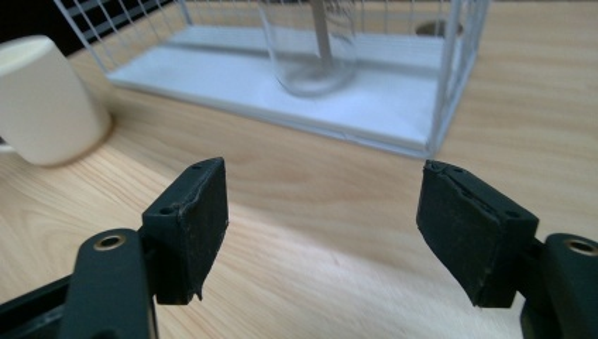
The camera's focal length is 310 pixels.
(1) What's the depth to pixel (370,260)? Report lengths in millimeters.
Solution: 167
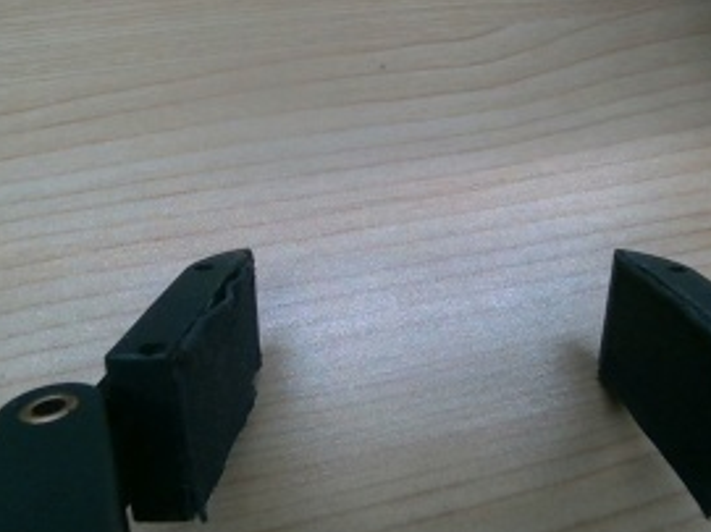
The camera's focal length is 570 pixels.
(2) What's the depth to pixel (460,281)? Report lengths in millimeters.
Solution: 115
